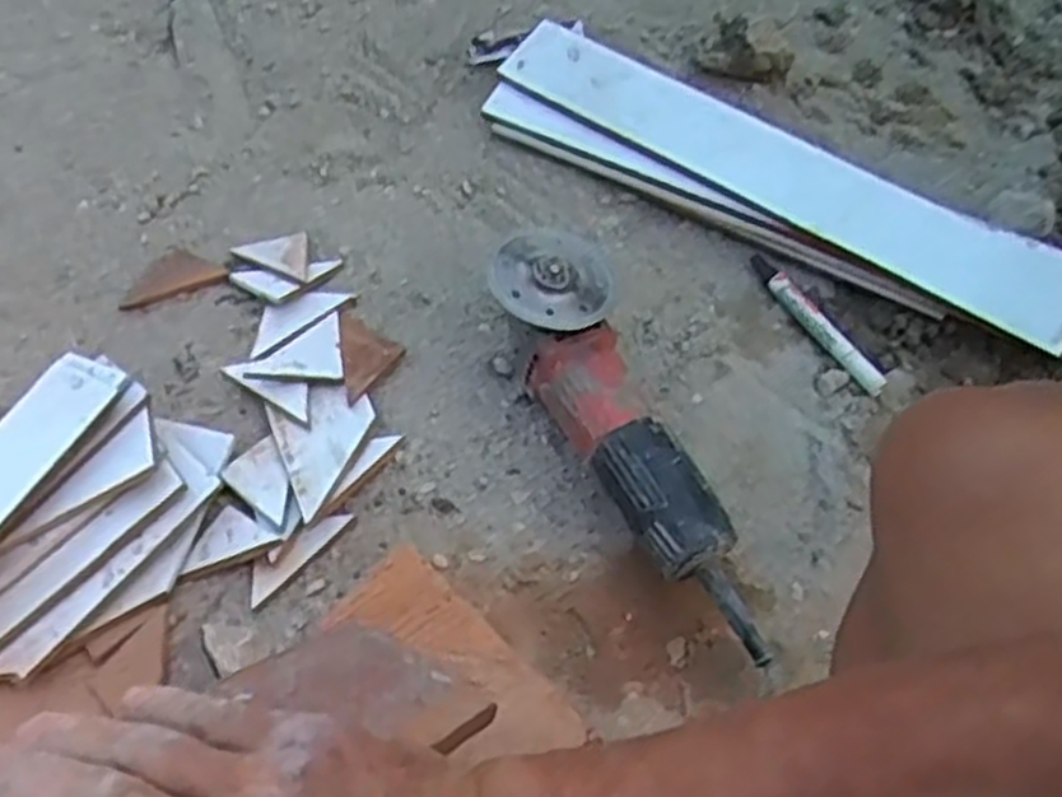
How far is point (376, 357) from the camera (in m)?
0.786
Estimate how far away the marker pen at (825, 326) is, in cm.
78.2
